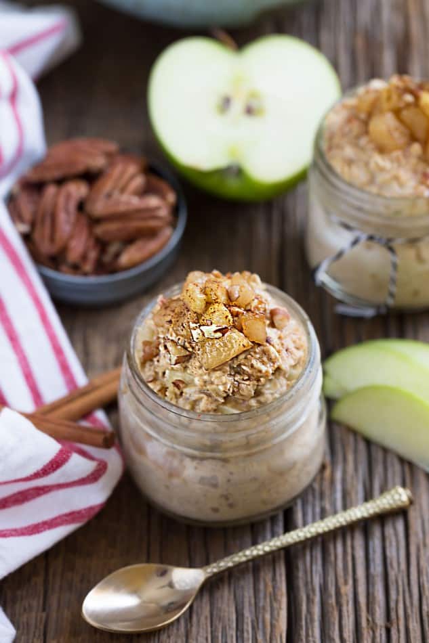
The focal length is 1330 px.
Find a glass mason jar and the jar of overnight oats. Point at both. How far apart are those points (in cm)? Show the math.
Glass mason jar: at (224, 443), depth ≈ 45.0 cm
Jar of overnight oats: at (222, 401), depth ≈ 44.7 cm
Gap in the image plane ≈ 1.5 cm
Depth gap = 45.0 − 44.7 = 0.3 cm
Total distance = √(gap in the image plane² + depth gap²) = √(1.5² + 0.3²) = 1.5 cm
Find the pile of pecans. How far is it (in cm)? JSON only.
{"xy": [91, 208], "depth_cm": 55.6}
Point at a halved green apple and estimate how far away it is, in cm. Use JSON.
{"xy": [240, 112], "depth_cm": 56.9}
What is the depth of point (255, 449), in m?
0.45
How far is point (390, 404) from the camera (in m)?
0.50
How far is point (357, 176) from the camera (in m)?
0.51
